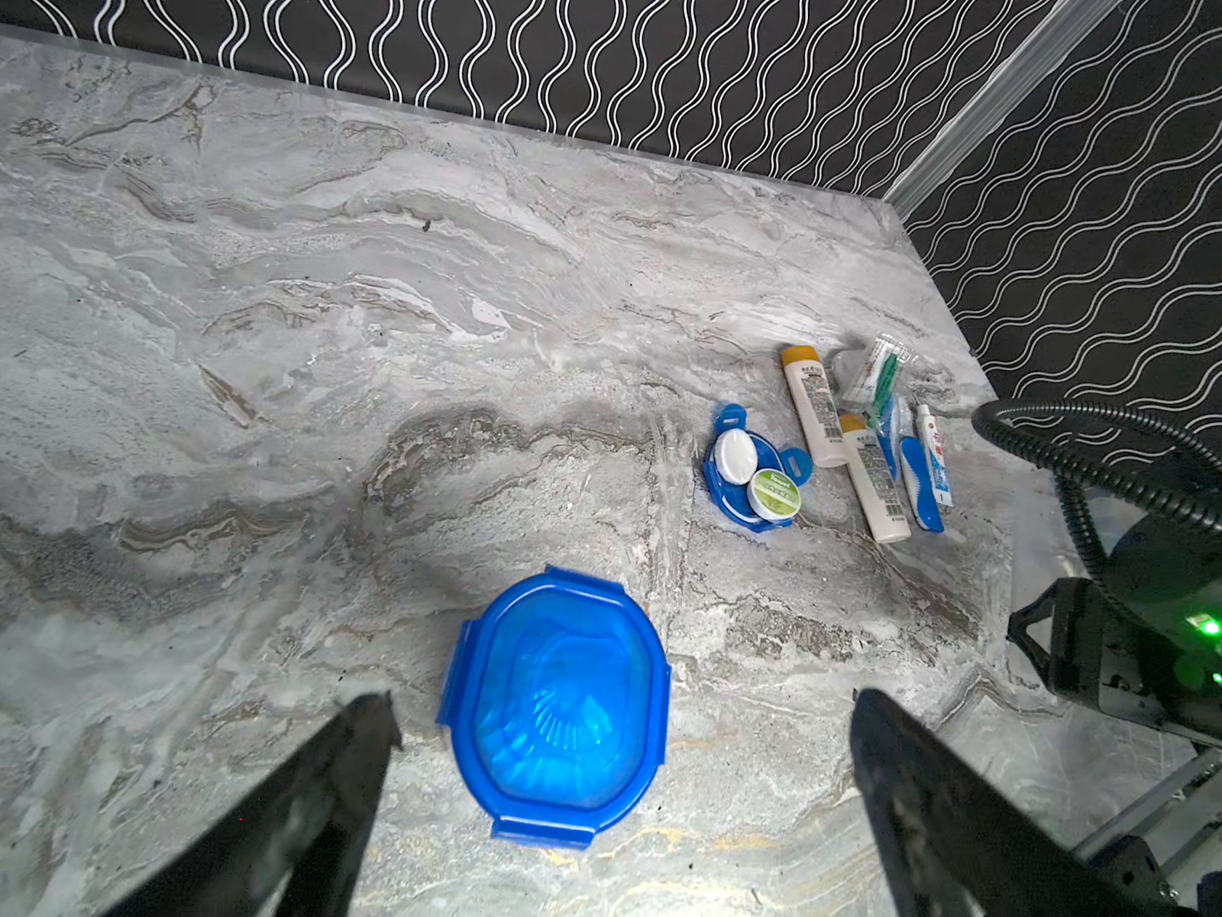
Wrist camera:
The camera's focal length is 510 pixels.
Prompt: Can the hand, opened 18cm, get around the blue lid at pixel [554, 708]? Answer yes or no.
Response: Yes.

